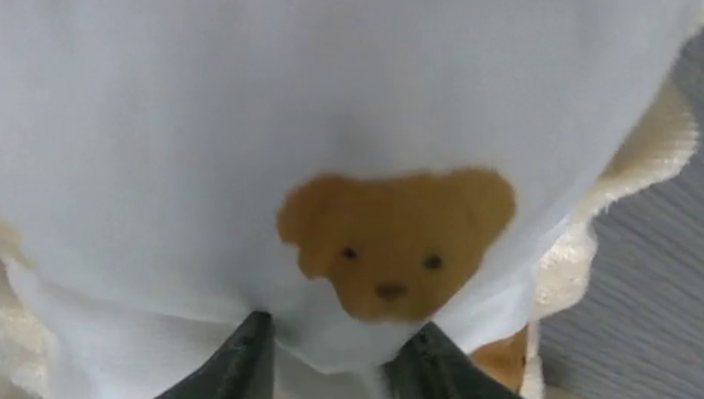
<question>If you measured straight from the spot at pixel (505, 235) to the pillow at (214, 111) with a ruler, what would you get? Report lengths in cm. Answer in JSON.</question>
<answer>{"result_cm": 6.0}</answer>
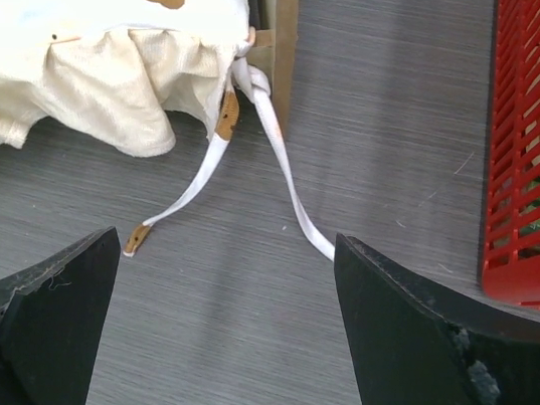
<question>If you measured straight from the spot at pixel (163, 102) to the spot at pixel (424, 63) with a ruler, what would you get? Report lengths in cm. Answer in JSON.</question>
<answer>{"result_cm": 25.7}</answer>
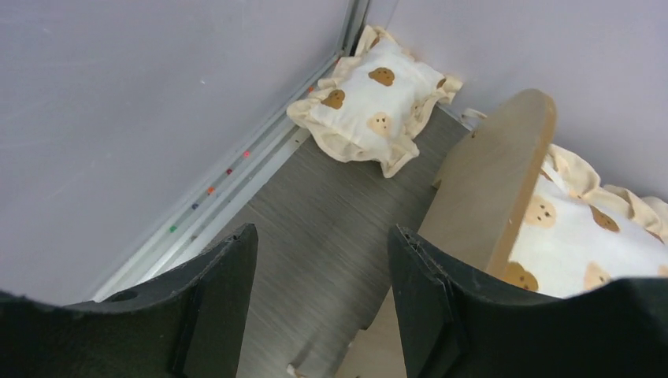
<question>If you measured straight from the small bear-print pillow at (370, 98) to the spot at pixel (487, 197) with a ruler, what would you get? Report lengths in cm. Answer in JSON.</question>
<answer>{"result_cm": 25.3}</answer>
